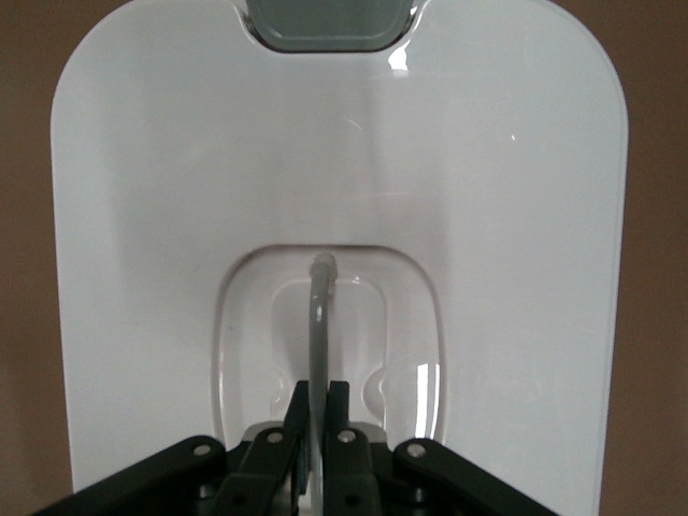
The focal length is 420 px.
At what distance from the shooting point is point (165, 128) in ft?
0.514

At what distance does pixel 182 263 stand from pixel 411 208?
0.306 ft

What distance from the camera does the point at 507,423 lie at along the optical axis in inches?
6.61

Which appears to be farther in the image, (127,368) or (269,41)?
(127,368)

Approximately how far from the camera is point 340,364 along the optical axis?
0.559 ft

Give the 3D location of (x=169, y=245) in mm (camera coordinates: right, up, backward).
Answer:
(-71, 7, -165)

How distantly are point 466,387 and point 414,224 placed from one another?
0.069m

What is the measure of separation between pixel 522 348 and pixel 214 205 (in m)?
0.133

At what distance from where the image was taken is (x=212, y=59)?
15.2cm

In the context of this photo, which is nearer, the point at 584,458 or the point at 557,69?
the point at 557,69

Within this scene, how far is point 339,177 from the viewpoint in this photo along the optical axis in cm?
15.8

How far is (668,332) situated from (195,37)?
44.4 cm

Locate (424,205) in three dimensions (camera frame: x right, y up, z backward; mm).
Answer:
(29, 21, -158)

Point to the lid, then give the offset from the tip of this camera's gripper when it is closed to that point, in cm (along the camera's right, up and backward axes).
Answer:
(140, 268), offset (-7.3, 6.0, -0.2)

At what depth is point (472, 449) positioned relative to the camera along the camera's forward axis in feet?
0.558

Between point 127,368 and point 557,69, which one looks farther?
point 127,368

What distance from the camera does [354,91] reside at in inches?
5.98

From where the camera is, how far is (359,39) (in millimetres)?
149
